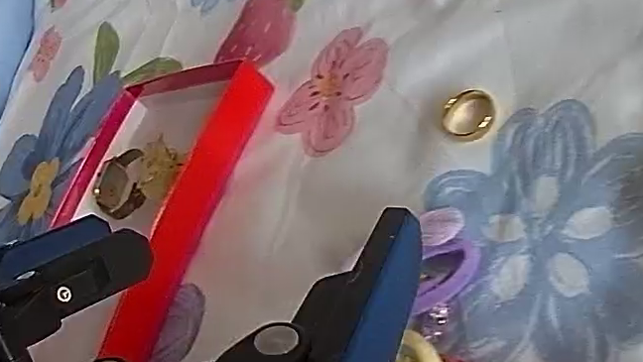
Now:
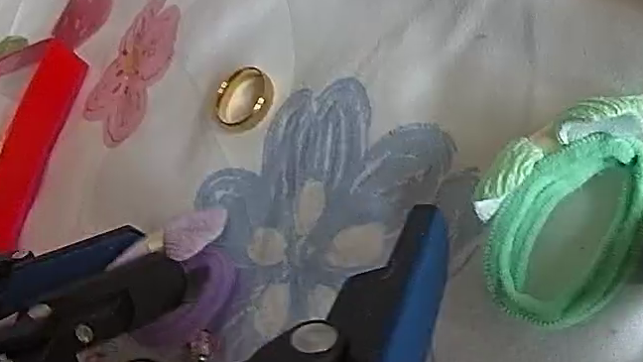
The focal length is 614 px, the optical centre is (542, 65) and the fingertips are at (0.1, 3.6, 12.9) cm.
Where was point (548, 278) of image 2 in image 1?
out of view
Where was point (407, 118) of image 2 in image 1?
[626, 129]
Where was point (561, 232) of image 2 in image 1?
out of view
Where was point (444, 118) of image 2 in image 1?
out of view
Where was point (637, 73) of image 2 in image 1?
out of view
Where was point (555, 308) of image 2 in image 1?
out of view
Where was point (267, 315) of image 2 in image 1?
[506, 281]
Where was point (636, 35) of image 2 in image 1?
out of view
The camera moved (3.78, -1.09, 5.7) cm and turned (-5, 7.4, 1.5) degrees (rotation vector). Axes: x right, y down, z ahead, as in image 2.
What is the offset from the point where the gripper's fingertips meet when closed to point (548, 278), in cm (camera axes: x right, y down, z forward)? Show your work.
Same point in image 1: out of view, so can't triangulate
Depth by eye ≈ 11.9 cm
Right of the camera ≈ 0.1 cm
Down from the camera ≈ 4.3 cm
From the fingertips = (right, down, depth) − fingertips = (0.1, 4.3, 11.9) − (0.1, 3.6, 12.9) = (0.0, 0.7, -1.0) cm
If I closed now, would that point be between the fingertips? yes
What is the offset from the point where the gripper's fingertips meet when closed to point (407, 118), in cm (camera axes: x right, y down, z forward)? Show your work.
Same point in image 1: (626, 129)
Lens distortion: small
Corrected for the turn = (626, 129) rotated by (5, -7.4, -1.5) degrees = (547, 74)
Disparity in x = 547 − 407 = 140 px
Pixels from centre = 547 − 542 = 5 px
Depth = (focal length × move right − pixels from centre × move ahead) ÷ disparity = (614 × 3.78 − 5 × 5.7) ÷ 140 = (2320.92 − 28.5) ÷ 140 = 2292.42 ÷ 140 = 16.4 cm
Right of the camera = (x − centre x) × depth ÷ focal length = (407 − 542) × 16.4 ÷ 614 = -3.6 cm
Down from the camera = (y − centre y) × depth ÷ focal length = (118 − 65) × 16.4 ÷ 614 = 1.4 cm
From the fingertips = (right, down, depth) − fingertips = (-3.6, 1.4, 16.4) − (0.1, 3.6, 12.9) = (-3.7, -2.2, 3.5) cm
If I closed now, would that point be between the fingertips? no
